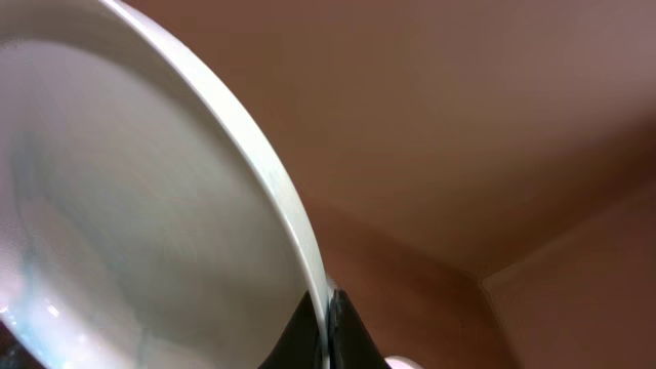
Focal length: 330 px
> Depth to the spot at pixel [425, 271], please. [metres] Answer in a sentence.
The spot at pixel [425, 271] appears at a camera distance of 0.759 m.
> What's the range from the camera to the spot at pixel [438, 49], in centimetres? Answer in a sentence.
The camera sees the spot at pixel [438, 49] at a depth of 47.8 cm.
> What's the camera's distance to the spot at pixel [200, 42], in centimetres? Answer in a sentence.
The spot at pixel [200, 42] is at a depth of 44.0 cm.
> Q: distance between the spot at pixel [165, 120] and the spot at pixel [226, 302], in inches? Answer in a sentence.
Between the spot at pixel [165, 120] and the spot at pixel [226, 302], the distance is 2.7 in.
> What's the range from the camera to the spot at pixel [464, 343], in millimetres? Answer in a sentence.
The spot at pixel [464, 343] appears at a camera distance of 655 mm.
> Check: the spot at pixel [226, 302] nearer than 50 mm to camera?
no
